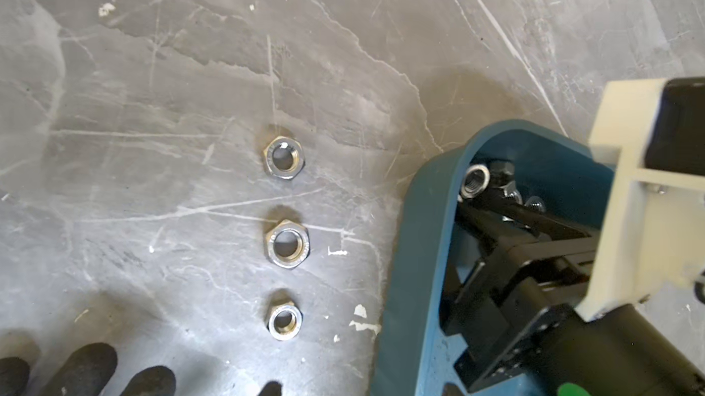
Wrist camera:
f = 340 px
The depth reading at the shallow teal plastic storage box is 22.9 centimetres.
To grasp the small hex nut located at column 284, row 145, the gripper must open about 2.2 centimetres.
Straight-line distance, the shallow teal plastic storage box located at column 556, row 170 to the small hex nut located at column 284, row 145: 18.1 centimetres.
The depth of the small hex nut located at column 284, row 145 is 18.9 centimetres.
